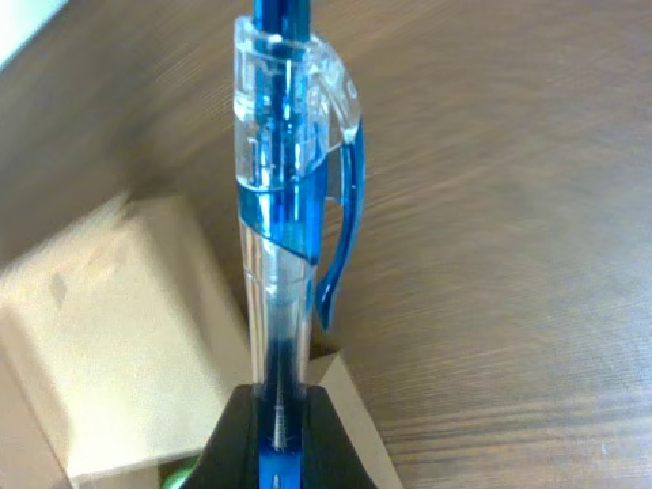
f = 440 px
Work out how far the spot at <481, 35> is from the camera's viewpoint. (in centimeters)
about 24.8cm

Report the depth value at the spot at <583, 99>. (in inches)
about 9.5in

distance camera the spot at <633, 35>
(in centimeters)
about 23.0cm

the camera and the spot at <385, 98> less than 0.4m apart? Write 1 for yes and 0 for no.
1

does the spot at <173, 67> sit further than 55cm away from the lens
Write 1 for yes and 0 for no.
0

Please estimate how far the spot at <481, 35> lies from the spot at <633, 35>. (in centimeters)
about 6.9cm

